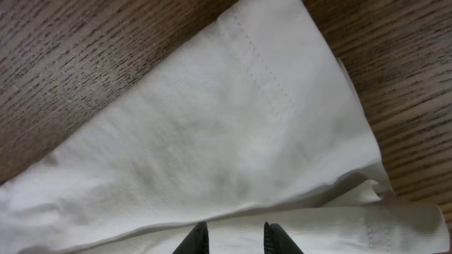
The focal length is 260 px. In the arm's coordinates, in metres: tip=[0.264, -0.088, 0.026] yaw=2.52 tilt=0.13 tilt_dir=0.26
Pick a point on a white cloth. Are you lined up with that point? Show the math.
White cloth: at (234, 138)
Going straight down, the gripper lands at: (247, 181)
Offset right in the picture ≈ -0.005 m
Offset up in the picture ≈ 0.023 m
Picture right, in the arm's axes = (cos(yaw), sin(yaw)) = (cos(2.52), sin(2.52)) = (-0.813, 0.582)
Picture up, in the arm's axes = (-sin(yaw), cos(yaw)) = (-0.582, -0.813)
Move = offset right × picture right + offset up × picture up = -0.005 × (-0.813, 0.582) + 0.023 × (-0.582, -0.813) = (-0.009, -0.022) m
Target = tip + move = (0.264, -0.088) + (-0.009, -0.022) = (0.255, -0.110) m
Length of the move = √((-0.009)² + (-0.022)²) = 0.024 m
Lined up (within 0.02 m)? 0.024 ≥ 0.02, so no
